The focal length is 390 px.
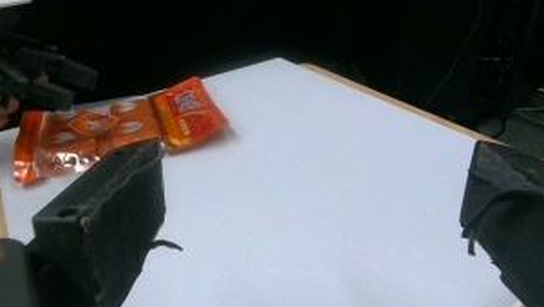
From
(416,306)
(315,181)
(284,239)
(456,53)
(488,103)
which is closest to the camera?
(416,306)

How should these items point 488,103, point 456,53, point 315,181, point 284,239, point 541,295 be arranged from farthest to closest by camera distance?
1. point 488,103
2. point 456,53
3. point 315,181
4. point 284,239
5. point 541,295

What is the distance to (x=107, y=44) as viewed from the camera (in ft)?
3.816

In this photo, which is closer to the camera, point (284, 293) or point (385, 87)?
point (284, 293)

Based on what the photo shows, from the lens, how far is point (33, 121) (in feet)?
1.727

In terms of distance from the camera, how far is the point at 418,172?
1.423 ft

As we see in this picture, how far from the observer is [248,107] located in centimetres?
59.0

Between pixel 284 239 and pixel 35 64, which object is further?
pixel 35 64

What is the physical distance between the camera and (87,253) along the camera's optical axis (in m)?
0.067

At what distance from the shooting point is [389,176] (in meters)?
0.430

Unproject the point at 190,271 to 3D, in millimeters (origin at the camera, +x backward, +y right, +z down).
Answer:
(-329, -67, 98)

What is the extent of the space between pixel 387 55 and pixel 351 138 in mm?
1195

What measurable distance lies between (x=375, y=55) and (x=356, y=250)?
4.689ft

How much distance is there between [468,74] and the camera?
5.155 ft

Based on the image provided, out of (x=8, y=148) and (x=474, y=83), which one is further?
(x=474, y=83)

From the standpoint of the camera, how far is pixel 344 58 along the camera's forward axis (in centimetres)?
168.9

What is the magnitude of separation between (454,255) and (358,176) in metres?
0.132

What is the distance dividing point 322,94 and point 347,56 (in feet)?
3.770

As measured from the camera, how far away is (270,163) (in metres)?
0.461

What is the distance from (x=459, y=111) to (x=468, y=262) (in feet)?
4.981

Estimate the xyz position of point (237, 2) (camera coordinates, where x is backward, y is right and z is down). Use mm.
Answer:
(-1368, -120, -531)

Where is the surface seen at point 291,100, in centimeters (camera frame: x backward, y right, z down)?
(-60.4, 3.1, -8.2)

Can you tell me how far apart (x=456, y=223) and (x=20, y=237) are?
40.9 centimetres
